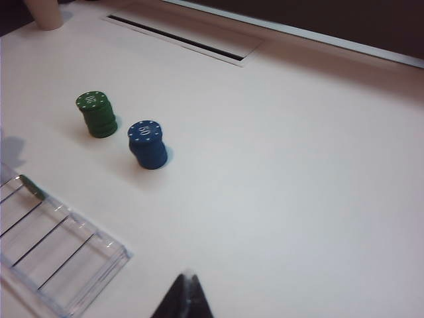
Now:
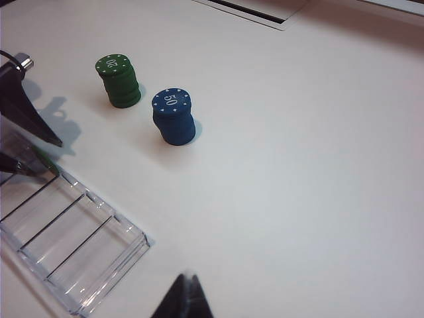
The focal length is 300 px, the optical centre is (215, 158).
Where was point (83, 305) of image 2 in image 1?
[71, 312]
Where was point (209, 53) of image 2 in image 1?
[178, 88]
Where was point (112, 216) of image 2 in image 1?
[95, 234]
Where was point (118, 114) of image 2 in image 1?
[97, 143]
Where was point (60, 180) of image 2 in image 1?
[45, 205]
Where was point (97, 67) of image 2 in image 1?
[78, 103]
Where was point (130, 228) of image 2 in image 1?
[110, 244]
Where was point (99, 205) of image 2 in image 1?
[82, 224]
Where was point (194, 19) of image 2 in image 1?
[164, 57]
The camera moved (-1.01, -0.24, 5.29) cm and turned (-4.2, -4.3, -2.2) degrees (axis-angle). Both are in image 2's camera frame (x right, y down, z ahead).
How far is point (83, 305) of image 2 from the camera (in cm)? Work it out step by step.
Same point in image 1: (71, 312)
Lens distortion: small
Without the rotation = (71, 312) rotated by (4.2, 4.3, 2.2) degrees = (97, 276)
Shift in y = 276 - 305 = -29 px
Pixels from centre = 276 - 158 = 118 px
Depth = (focal length * move down - pixels from centre * move ahead) / shift = (300 * (-0.24) - 118 * 5.29) / (-29) = (-72 - 624.22) / (-29) = -696.22 / (-29) = 24.0 cm
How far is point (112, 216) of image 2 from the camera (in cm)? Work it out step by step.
Same point in image 1: (95, 234)
Lens distortion: small
Without the rotation = (95, 234) rotated by (4.2, 4.3, 2.2) degrees = (120, 205)
Shift in y = 205 - 216 = -11 px
Pixels from centre = 205 - 158 = 47 px
Depth = (focal length * move down - pixels from centre * move ahead) / shift = (300 * (-0.24) - 47 * 5.29) / (-11) = (-72 - 248.63) / (-11) = -320.63 / (-11) = 29.1 cm
